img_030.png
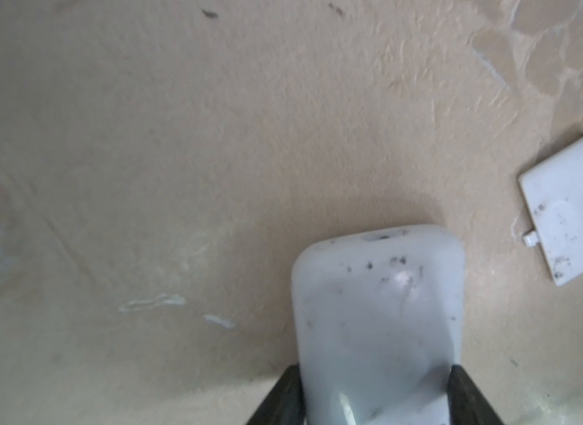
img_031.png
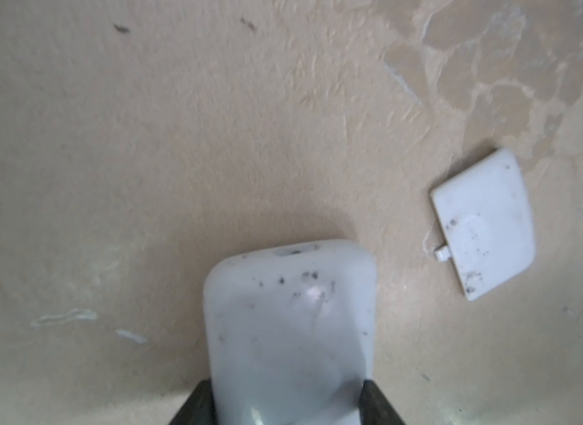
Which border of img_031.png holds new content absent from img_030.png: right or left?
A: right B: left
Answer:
A
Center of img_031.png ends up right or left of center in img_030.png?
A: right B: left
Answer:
A
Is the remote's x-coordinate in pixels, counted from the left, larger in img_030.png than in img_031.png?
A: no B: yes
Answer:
B
